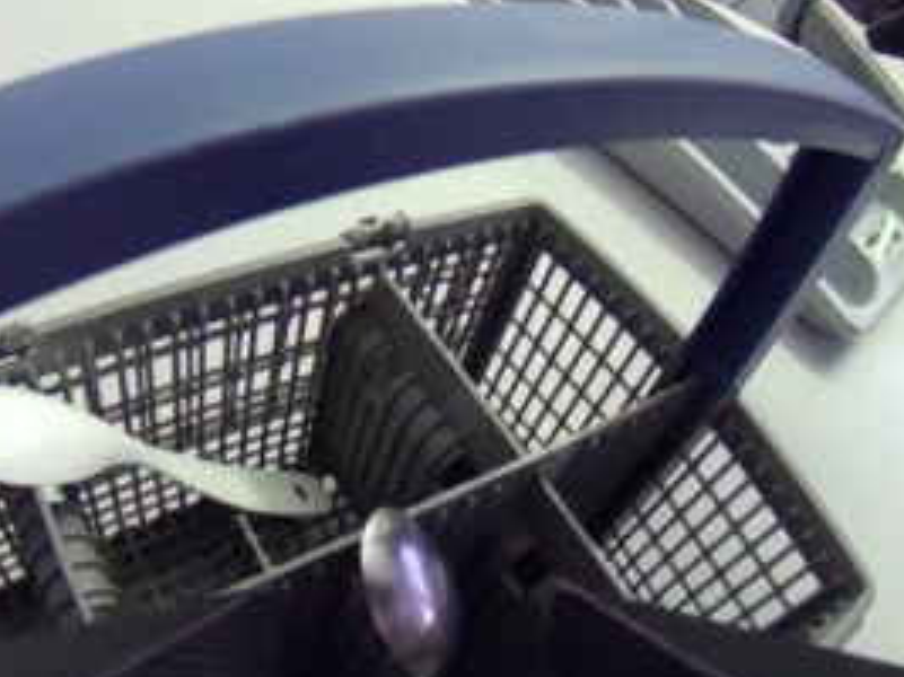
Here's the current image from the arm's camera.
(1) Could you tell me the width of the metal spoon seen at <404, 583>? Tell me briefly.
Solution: About 1.7 cm across.
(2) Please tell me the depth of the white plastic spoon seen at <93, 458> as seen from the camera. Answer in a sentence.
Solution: It's about 16.0 cm away.
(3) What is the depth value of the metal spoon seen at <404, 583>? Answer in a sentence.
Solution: It's 13.1 cm away.
